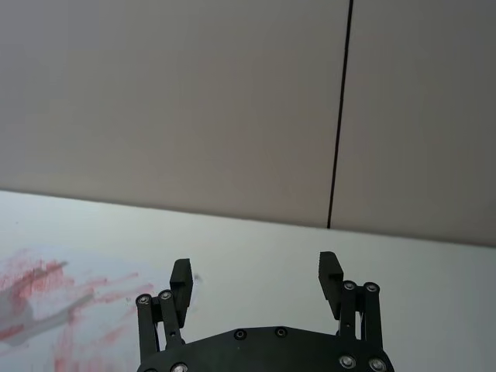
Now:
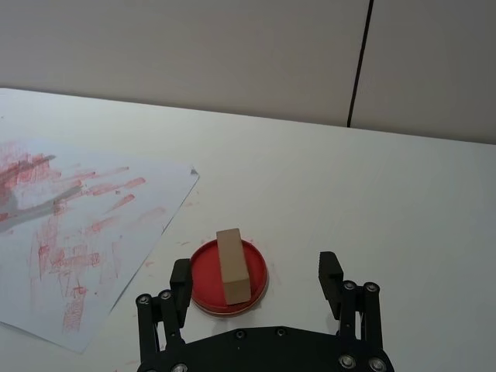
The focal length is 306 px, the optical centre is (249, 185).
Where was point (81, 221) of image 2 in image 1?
[95, 330]
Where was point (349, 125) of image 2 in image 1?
[329, 226]
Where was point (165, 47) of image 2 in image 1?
[170, 163]
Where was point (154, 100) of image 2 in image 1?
[157, 204]
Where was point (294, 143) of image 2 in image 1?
[283, 246]
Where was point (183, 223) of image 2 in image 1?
[190, 329]
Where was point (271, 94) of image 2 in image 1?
[261, 201]
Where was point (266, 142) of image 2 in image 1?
[260, 245]
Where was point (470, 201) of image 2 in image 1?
[437, 297]
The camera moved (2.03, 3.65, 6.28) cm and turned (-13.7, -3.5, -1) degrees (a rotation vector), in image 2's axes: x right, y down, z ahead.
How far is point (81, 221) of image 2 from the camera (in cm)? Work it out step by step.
Same point in image 1: (95, 330)
Lens distortion: small
Without the rotation = (95, 330) rotated by (13.7, 3.5, 1) degrees = (127, 243)
Shift in x = 127 − 81 = 46 px
Pixels from centre = 127 − 249 = -122 px
Depth = (focal length × move right − pixels from centre × move ahead) / shift = (306 × 2.03 − (-122) × 6.28) / 46 = (621.18 − (-766.16)) / 46 = 1387.34 / 46 = 30.2 cm
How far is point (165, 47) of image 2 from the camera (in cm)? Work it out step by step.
Same point in image 1: (170, 163)
Lens distortion: small
Without the rotation = (170, 163) rotated by (13.7, 3.5, 1) degrees = (188, 86)
Shift in y = 86 − 47 = 39 px
Pixels from centre = 86 − 185 = -99 px
Depth = (focal length × move down − pixels from centre × move ahead) / shift = (306 × 3.65 − (-99) × 6.28) / 39 = (1116.9 − (-621.72)) / 39 = 1738.62 / 39 = 44.6 cm
